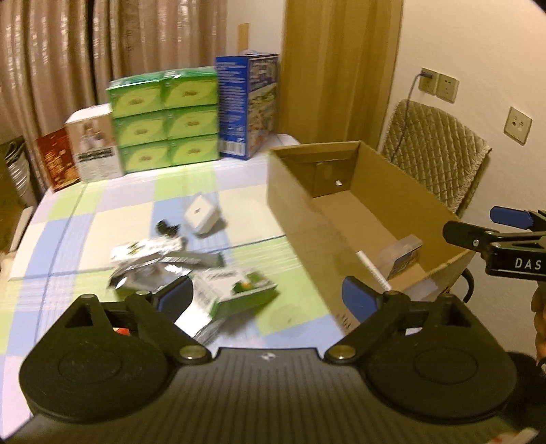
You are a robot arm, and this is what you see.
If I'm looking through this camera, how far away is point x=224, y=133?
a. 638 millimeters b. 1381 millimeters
a
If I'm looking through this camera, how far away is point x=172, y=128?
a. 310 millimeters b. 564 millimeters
b
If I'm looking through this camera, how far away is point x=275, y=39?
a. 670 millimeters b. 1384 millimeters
a
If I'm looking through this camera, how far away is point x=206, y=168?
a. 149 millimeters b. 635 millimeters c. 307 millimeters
b
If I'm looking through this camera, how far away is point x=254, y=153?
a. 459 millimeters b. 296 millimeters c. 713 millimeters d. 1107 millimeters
c
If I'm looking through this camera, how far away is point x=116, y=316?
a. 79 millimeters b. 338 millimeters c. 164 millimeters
a
